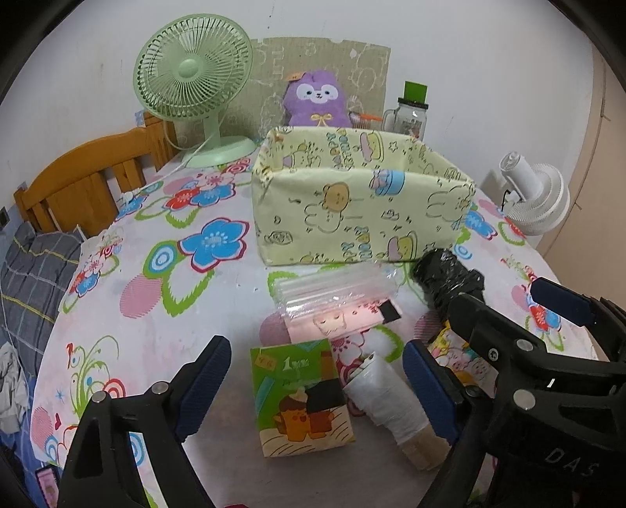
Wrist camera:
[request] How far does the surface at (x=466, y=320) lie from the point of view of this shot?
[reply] Maybe 90 mm.
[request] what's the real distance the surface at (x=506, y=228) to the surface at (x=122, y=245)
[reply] They're about 599 mm apart.
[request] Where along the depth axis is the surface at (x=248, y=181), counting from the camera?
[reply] Depth: 362 mm.
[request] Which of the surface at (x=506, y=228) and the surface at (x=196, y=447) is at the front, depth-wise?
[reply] The closer one is the surface at (x=196, y=447).
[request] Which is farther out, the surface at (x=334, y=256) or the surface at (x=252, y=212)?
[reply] I'd go with the surface at (x=252, y=212).
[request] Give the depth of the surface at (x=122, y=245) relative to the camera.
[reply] 249 mm, roughly.
